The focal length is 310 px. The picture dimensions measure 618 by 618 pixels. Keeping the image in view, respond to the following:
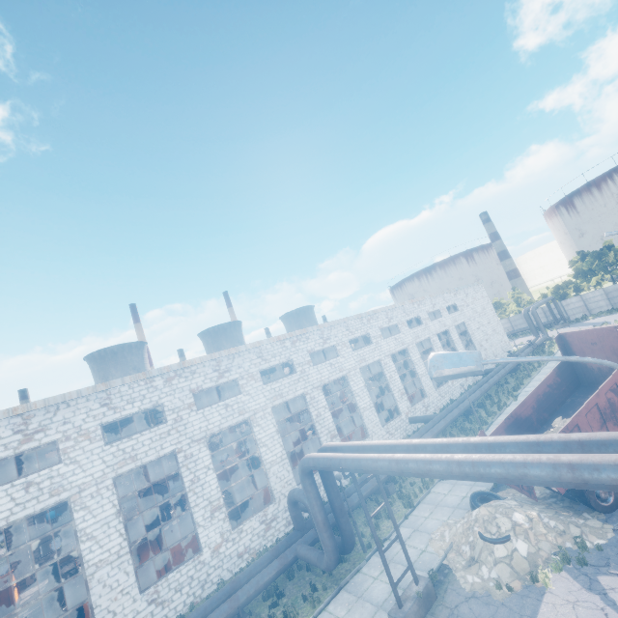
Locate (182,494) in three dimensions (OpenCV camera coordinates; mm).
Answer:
(-12763, 18827, 31297)

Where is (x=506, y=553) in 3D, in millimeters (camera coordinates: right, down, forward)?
(6710, 8318, 10500)

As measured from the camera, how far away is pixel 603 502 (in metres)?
11.2

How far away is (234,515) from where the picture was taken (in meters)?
22.2

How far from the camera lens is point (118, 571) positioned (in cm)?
1355

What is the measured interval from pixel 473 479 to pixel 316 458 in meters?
6.00

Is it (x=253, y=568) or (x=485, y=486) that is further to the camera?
(x=485, y=486)

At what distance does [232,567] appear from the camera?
52.5ft

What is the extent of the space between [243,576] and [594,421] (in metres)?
15.4

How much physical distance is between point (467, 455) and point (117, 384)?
52.1ft

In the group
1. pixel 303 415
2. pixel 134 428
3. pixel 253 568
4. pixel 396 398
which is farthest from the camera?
pixel 303 415

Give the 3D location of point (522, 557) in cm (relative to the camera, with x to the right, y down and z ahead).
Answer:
(713, 829, 1030)

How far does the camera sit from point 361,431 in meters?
27.6

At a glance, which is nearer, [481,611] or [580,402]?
[481,611]

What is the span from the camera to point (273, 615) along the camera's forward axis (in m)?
12.0

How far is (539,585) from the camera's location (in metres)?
9.38

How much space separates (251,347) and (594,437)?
1741 cm

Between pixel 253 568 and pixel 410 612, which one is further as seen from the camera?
pixel 253 568

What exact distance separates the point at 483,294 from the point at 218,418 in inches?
1671

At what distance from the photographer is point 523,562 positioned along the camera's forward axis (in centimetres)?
1021

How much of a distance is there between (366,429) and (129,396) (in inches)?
666

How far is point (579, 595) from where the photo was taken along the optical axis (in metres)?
8.74

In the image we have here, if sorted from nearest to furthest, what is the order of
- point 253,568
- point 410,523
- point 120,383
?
point 253,568 < point 410,523 < point 120,383
